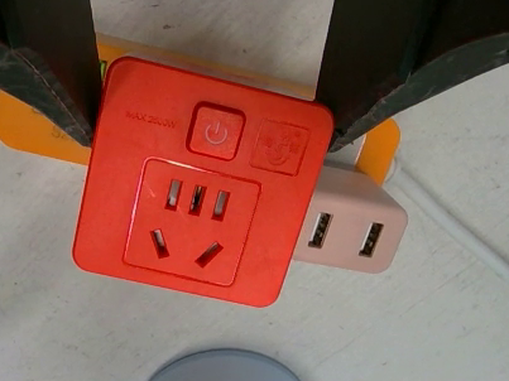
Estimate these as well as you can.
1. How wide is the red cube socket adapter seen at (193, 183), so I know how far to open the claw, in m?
0.058 m
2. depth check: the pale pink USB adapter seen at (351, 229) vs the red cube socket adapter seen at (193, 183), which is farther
the pale pink USB adapter
